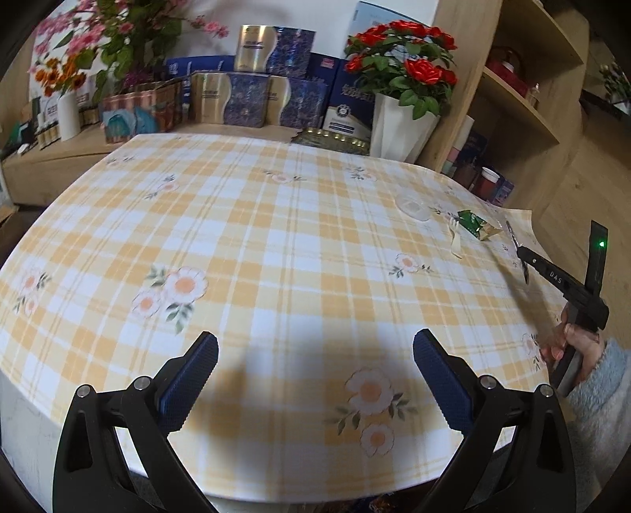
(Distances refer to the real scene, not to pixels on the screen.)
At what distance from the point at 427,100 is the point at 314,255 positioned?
1.400 feet

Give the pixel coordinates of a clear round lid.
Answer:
(412,205)

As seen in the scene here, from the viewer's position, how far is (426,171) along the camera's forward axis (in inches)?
21.48

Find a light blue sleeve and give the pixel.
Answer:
(603, 387)

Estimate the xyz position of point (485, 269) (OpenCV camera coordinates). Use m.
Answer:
(0.274, 0.012, 0.318)

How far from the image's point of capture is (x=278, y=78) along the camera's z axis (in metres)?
0.551

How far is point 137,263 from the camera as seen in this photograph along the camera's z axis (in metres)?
0.188

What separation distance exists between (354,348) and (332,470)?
0.099m

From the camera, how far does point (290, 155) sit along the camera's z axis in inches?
16.83

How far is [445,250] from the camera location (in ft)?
1.052

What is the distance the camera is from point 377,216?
0.335m

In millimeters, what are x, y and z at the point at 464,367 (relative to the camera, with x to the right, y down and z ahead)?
(58, 41, 74)

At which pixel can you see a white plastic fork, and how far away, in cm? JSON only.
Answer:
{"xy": [456, 235], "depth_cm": 36.3}

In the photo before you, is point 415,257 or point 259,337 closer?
point 259,337

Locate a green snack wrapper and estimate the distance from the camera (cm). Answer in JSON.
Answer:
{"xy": [475, 225], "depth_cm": 39.0}

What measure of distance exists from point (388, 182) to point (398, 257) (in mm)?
228

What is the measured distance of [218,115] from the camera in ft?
1.924

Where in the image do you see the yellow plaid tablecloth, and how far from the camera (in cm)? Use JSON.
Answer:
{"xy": [275, 236], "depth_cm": 25.7}

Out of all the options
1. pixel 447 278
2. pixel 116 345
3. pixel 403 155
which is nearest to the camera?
pixel 116 345

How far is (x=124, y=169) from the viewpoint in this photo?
11.64 inches

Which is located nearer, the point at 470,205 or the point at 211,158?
the point at 211,158

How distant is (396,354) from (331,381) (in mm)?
63
